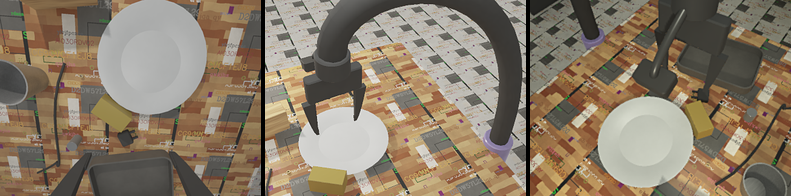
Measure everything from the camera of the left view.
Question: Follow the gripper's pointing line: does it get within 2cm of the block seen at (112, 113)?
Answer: No

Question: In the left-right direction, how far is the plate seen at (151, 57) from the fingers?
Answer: 6cm right

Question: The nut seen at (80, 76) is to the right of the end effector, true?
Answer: No

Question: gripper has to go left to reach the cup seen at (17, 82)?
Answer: Yes

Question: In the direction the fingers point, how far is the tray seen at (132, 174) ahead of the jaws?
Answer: 18cm

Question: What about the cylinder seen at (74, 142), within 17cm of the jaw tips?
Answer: No

